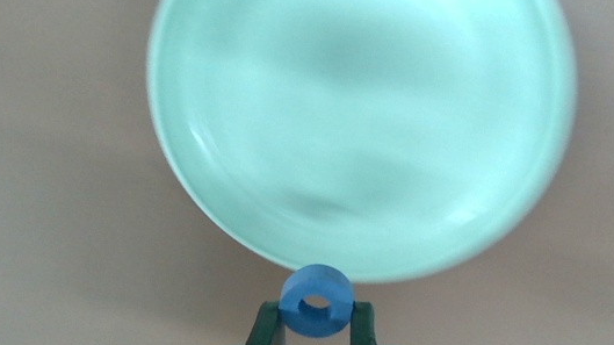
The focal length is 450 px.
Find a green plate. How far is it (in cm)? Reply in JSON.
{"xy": [361, 73], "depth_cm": 22.7}
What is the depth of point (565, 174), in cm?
24.6
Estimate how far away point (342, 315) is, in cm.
15.2
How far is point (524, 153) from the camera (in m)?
0.223
